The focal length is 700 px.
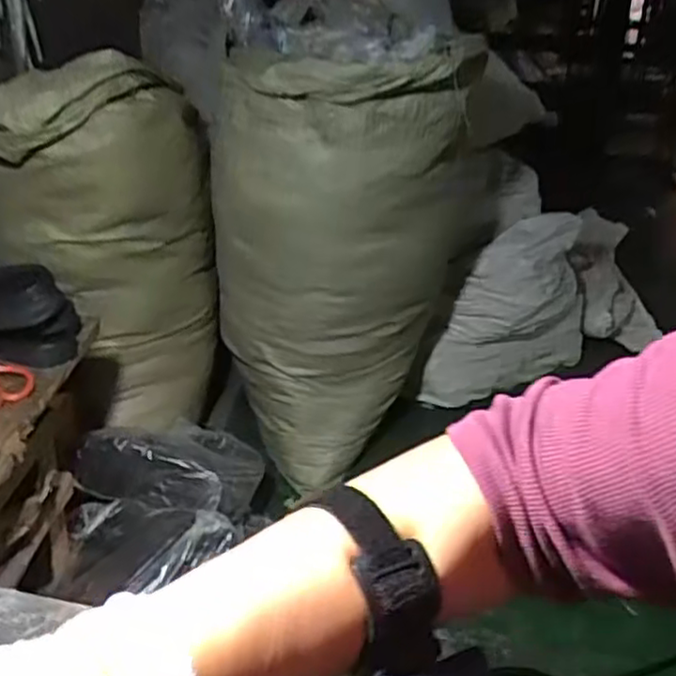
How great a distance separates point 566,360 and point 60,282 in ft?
4.618

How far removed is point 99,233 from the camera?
4.255 ft

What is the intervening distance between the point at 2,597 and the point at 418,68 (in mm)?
884

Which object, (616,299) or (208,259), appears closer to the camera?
(208,259)

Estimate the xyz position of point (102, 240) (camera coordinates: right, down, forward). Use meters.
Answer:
(-0.432, -0.179, 1.287)

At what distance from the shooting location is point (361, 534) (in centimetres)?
30.4

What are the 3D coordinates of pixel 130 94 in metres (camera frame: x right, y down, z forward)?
(-0.349, -0.409, 1.174)

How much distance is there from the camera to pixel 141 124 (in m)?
1.228

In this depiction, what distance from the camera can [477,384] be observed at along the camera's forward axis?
1927 mm

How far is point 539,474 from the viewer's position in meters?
0.312

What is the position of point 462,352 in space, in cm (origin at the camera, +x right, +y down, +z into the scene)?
(32.8, 3.8, 184.6)

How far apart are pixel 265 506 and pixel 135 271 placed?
0.559m

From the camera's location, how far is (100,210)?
1.277 metres

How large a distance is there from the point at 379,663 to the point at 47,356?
819mm

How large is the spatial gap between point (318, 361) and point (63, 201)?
1.931 feet

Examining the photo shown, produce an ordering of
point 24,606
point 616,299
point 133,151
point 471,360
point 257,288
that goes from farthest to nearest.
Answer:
1. point 616,299
2. point 471,360
3. point 257,288
4. point 133,151
5. point 24,606

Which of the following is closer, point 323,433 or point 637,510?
point 637,510

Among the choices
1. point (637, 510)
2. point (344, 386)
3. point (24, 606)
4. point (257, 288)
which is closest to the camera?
point (637, 510)

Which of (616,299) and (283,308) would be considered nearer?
(283,308)

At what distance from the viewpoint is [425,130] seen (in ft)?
3.885

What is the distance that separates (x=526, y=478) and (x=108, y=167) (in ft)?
3.615

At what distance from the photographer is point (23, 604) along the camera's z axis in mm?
534

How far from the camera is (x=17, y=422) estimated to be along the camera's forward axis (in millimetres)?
846
